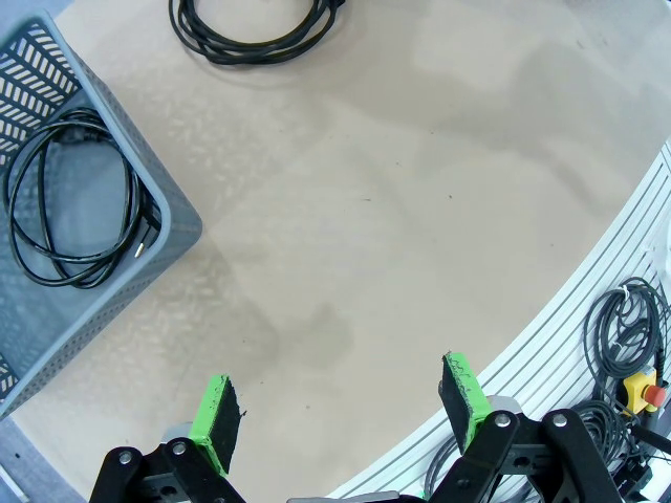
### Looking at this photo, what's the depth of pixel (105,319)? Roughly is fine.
Pixel (105,319) sits about 0.25m away.

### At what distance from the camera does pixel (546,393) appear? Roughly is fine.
I'd say 0.37m.

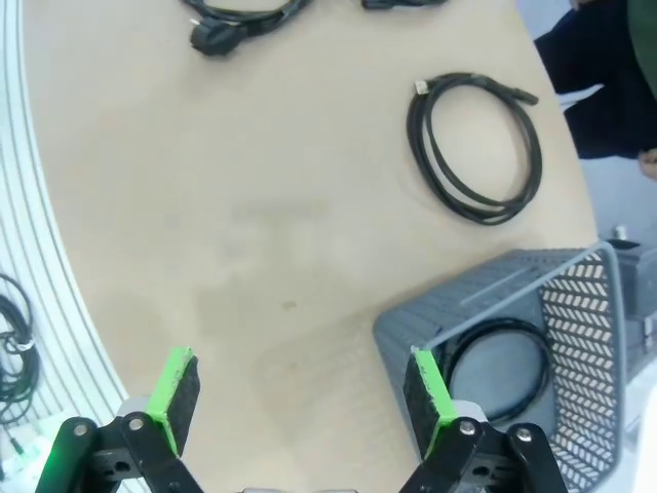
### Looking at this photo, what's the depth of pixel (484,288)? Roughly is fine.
Pixel (484,288) sits about 0.30m away.

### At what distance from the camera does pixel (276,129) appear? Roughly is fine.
I'd say 0.33m.

